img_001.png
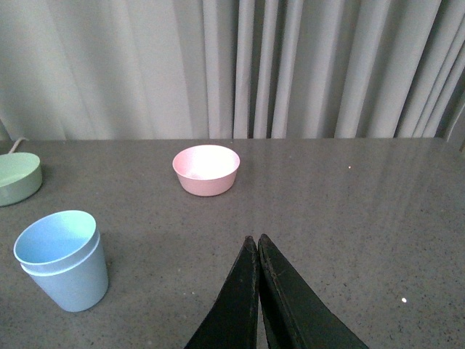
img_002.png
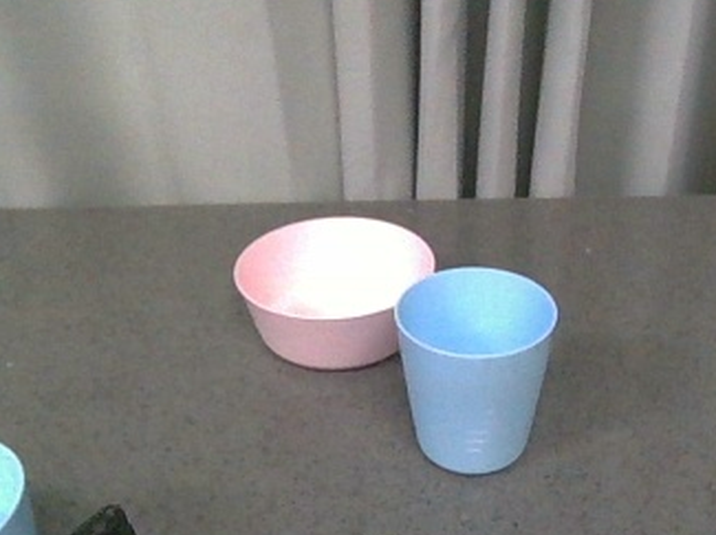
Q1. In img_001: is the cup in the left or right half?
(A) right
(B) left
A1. B

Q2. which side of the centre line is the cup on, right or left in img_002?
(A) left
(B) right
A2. B

